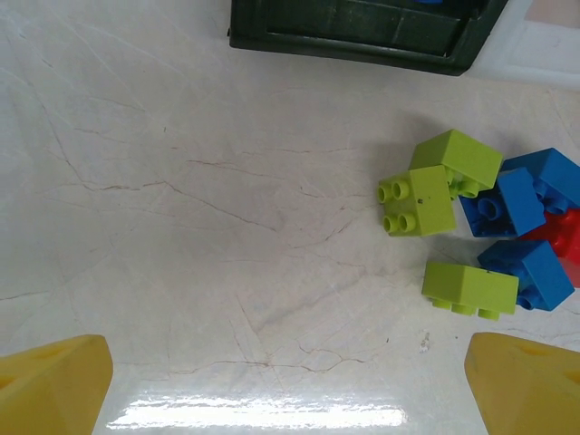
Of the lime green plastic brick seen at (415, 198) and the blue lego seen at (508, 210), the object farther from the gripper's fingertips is the blue lego.
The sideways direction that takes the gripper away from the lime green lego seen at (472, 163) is left.
